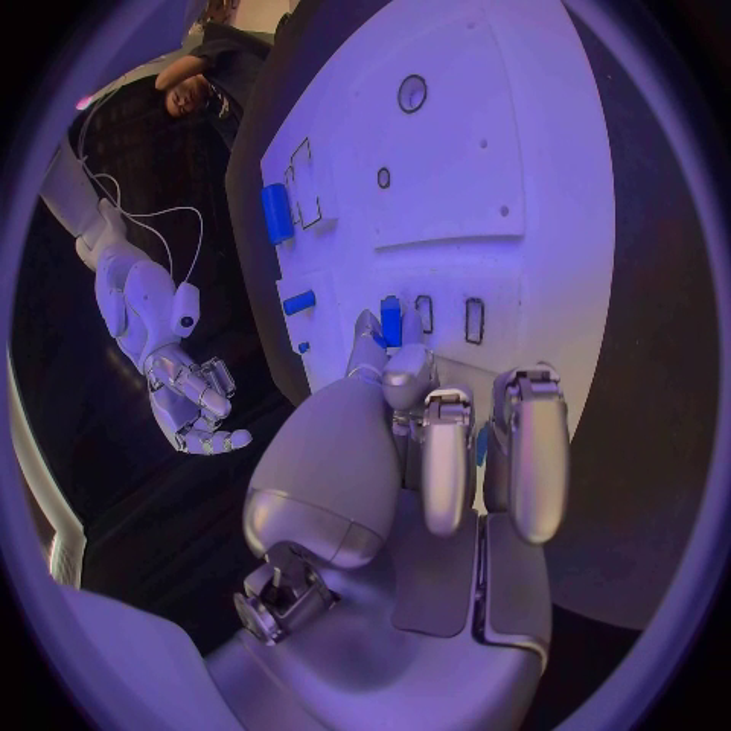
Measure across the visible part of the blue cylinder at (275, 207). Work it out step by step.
True span ≈ 6.3 cm
Edge pixels: (271, 184), (282, 241)
Span in the image = √((282 − 271)² + (241 − 184)²) = 58 px
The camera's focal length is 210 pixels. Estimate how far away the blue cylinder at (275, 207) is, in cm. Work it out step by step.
Depth = focal length × true span / span in the image = 210 × 6.3 / 58 = 22.8 cm
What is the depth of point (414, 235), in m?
0.126
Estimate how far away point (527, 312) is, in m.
0.098
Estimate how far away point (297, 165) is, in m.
0.168
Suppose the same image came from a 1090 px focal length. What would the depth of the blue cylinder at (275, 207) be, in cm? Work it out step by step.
Depth = focal length × true span / span in the image = 1090 × 6.3 / 58 = 118.4 cm
